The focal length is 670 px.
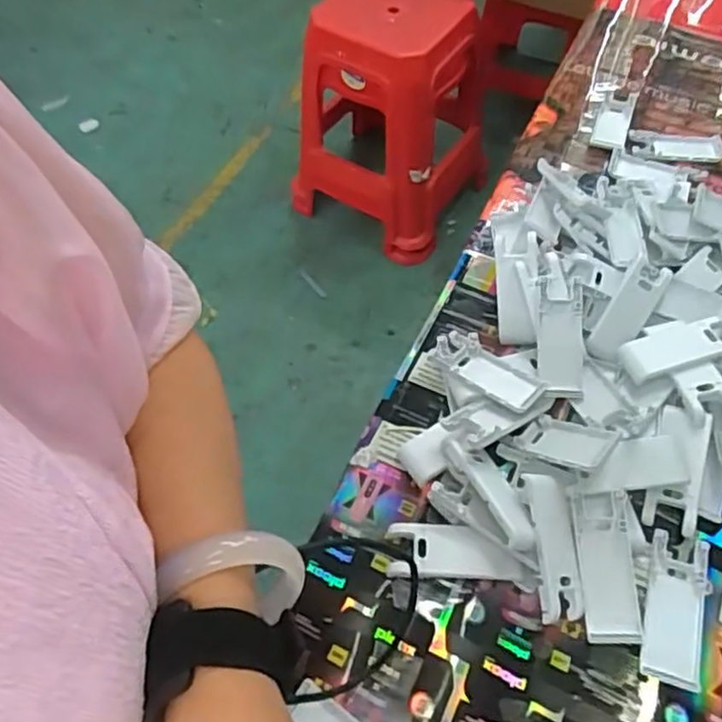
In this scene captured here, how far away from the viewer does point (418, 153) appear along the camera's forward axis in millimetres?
1409

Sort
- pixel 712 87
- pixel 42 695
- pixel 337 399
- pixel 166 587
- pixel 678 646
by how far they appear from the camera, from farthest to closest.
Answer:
1. pixel 337 399
2. pixel 712 87
3. pixel 678 646
4. pixel 166 587
5. pixel 42 695

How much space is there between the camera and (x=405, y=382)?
61.5cm

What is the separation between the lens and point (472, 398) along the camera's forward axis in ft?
1.90

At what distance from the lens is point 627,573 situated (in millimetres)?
507

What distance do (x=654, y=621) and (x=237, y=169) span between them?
1635 millimetres

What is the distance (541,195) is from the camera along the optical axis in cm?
68.2

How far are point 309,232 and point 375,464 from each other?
3.783 ft

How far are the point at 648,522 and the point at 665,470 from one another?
0.05 meters

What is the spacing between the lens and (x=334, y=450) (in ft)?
4.60

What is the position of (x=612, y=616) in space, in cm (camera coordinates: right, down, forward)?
(18.4, 18.3, 50.2)

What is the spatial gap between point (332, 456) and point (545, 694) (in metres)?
0.93

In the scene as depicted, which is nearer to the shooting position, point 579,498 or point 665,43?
point 579,498

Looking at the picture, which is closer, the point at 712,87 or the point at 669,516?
the point at 669,516

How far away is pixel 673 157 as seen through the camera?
0.74 metres

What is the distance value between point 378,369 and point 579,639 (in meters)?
0.99

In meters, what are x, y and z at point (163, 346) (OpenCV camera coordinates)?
(-0.099, -0.009, 0.342)

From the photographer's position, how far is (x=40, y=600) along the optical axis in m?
0.21

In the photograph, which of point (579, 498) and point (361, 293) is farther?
point (361, 293)

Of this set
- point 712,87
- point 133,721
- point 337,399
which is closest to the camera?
point 133,721

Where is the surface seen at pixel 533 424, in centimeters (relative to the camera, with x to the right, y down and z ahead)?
(14.6, 5.1, 56.9)

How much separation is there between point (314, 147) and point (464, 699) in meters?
1.30

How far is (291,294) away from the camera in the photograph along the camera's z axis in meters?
1.59
